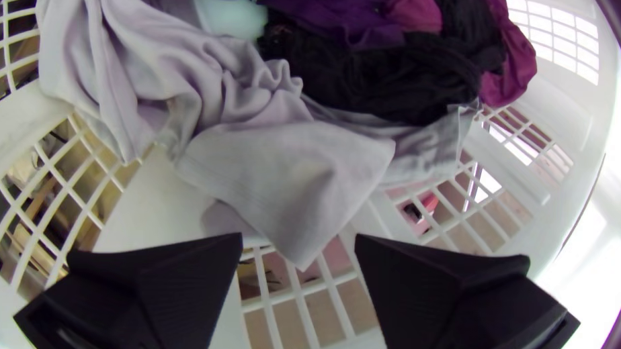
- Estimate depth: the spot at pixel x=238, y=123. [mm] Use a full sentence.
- Along the camera's viewing axis, the spot at pixel x=238, y=123 is 127 millimeters out.
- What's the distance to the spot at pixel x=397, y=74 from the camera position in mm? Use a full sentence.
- The spot at pixel x=397, y=74 has a depth from the camera of 181 millimeters.
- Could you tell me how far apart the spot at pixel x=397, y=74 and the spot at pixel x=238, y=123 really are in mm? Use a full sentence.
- The vector from the spot at pixel x=397, y=74 to the spot at pixel x=238, y=123 has a length of 142 millimeters.
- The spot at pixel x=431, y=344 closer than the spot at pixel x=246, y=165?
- yes
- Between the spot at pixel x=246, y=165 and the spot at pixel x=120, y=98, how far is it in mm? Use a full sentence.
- In the real scene, the spot at pixel x=120, y=98 and the spot at pixel x=246, y=165 are separated by 85 millimeters, point to point.
